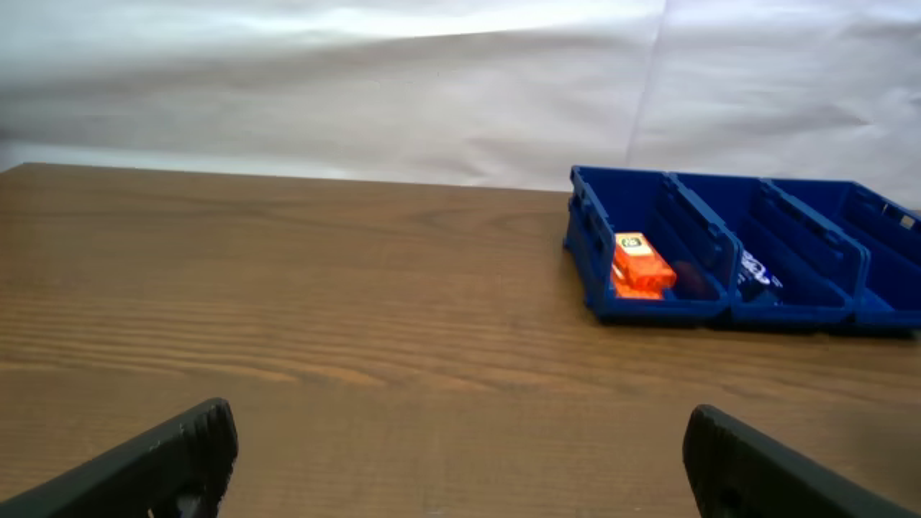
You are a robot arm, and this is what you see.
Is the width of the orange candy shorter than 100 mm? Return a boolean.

true

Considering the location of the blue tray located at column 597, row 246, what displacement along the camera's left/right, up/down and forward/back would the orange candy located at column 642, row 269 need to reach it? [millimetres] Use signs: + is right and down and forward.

(-34, -19, 11)

